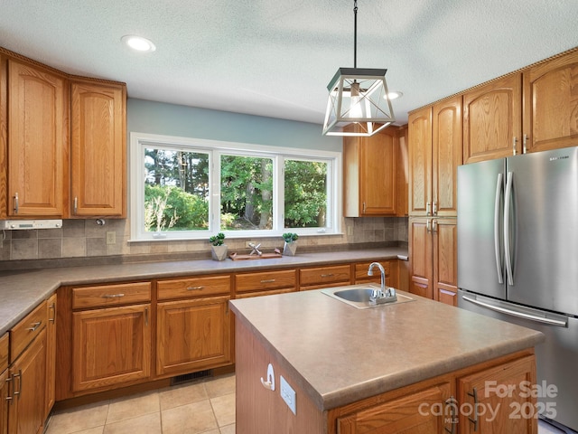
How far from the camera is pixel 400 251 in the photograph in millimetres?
3629

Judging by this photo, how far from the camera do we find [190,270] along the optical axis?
2.44 metres

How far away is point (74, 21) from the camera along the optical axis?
1.68 meters

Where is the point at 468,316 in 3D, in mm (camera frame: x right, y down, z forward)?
(820, 452, 1423)

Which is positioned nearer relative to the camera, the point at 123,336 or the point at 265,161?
the point at 123,336

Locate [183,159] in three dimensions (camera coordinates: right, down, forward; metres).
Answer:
(-1.04, -0.57, 3.08)

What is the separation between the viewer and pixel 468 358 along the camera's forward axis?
103 cm

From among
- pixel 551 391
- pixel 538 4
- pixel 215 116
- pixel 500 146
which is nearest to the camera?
pixel 538 4

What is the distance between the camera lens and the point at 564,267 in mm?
1878

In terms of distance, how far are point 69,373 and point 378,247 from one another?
10.9ft

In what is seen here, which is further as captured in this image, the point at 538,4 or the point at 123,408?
the point at 123,408

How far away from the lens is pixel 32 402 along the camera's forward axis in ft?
5.40

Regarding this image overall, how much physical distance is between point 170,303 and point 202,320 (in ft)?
0.96

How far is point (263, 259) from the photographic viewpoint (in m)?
3.07

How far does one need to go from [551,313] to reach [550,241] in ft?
1.47

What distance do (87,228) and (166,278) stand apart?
36.1 inches

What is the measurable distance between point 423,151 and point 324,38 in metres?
1.66

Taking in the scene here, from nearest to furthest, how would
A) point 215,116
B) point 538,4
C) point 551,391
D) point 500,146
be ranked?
point 538,4, point 551,391, point 500,146, point 215,116

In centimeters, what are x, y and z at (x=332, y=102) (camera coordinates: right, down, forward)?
(18, -48, 131)

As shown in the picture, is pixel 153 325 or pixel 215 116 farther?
pixel 215 116

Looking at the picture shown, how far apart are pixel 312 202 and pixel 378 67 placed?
1806mm

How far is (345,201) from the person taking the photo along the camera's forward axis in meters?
3.77

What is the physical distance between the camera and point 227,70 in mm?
2268
